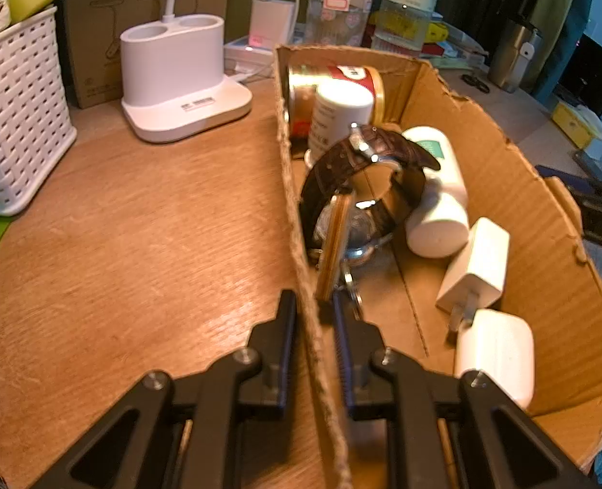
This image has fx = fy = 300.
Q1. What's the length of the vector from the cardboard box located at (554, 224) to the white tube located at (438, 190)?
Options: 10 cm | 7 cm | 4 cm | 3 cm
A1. 7 cm

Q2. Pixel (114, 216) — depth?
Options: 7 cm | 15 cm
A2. 15 cm

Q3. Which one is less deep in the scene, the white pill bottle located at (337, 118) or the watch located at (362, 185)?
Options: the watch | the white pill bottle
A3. the white pill bottle

